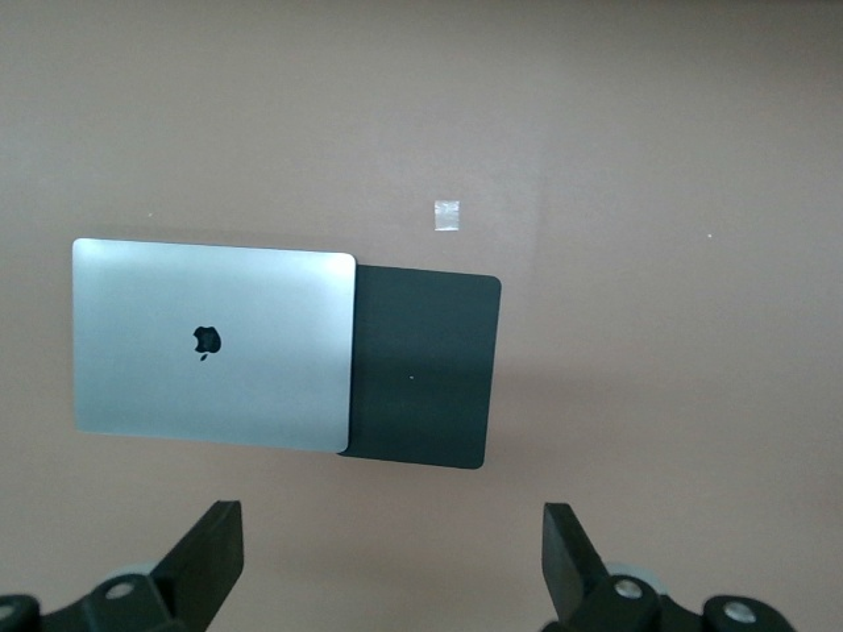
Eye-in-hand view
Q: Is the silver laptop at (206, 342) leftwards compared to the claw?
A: yes
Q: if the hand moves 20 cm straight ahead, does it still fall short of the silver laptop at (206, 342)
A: yes
